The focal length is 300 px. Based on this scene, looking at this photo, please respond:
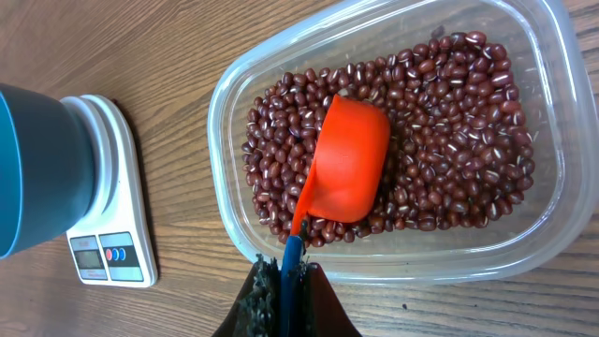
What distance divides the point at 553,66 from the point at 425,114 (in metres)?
0.056

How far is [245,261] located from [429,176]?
17.5cm

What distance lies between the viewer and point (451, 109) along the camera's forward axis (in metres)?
0.145

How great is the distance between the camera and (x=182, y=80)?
290mm

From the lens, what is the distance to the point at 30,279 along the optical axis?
513 millimetres

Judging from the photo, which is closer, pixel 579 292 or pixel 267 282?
pixel 267 282

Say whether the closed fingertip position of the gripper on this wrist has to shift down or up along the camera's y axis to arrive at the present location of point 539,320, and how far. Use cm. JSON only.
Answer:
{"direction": "down", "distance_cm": 4.5}

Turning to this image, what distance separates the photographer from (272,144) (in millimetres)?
162

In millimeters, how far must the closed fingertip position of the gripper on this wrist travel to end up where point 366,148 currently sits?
60

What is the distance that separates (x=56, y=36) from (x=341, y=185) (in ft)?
1.642

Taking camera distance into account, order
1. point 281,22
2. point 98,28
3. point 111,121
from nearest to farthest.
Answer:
point 281,22
point 111,121
point 98,28

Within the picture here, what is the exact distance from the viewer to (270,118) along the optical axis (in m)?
0.166

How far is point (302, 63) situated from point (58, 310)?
55.0cm

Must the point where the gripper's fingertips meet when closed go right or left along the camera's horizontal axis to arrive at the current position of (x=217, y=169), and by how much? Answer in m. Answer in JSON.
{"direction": "left", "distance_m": 0.044}

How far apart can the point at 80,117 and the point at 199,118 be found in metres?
0.130

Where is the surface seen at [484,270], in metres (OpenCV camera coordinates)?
(0.065, 0.036, 0.105)

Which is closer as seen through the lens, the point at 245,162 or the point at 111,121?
the point at 245,162

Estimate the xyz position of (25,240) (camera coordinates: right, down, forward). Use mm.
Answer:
(-235, 63, 261)

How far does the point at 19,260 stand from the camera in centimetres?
53.5

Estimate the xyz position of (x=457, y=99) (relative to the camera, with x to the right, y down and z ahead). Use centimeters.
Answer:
(7.6, -3.2, 14.3)

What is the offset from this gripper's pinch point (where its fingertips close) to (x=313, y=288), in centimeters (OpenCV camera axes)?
(0.4, -0.6, -2.2)

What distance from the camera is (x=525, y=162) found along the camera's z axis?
124mm

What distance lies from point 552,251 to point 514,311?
0.303 ft

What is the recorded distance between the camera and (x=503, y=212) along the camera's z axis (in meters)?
0.126

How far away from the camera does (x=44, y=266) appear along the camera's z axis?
48.0 cm

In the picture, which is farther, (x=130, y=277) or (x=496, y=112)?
(x=130, y=277)

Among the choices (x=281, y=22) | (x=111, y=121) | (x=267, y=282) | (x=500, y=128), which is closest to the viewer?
(x=267, y=282)
